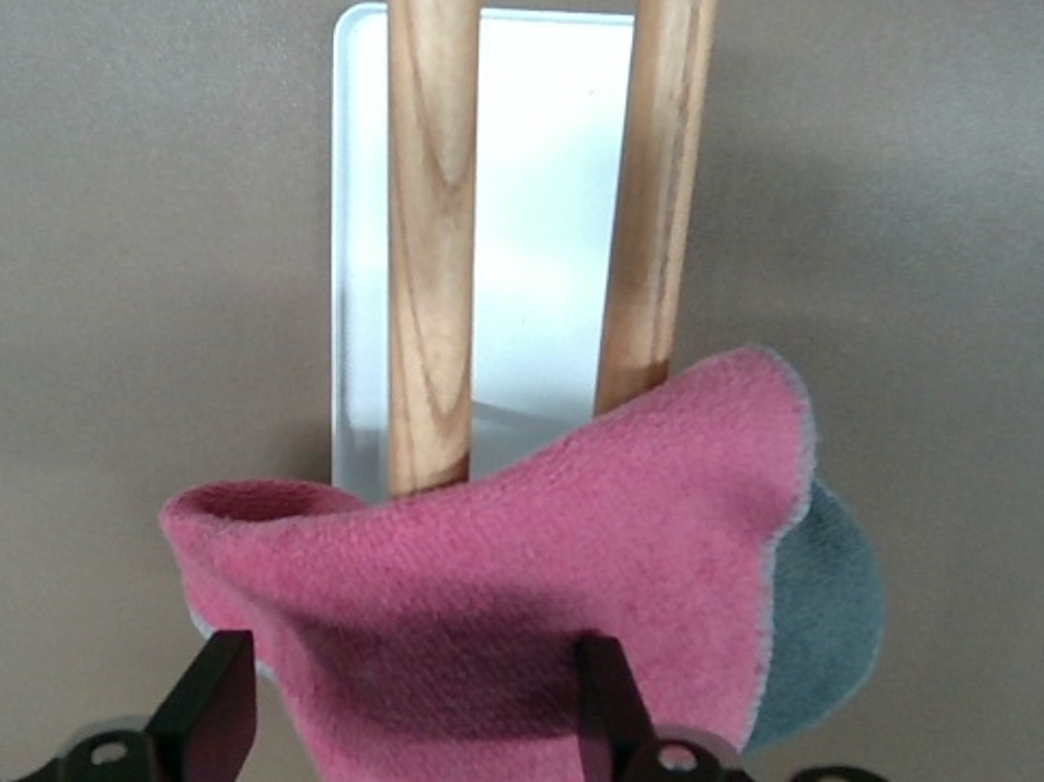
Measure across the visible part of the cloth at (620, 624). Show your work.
Real size ~ 14.2 cm
Opposite edges: (288, 709), (871, 560)
Apparent size = sqrt((871 - 288)**2 + (709 - 560)**2) = 602 px
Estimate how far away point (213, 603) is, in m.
0.186
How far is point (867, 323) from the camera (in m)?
0.277
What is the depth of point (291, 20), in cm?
25.1
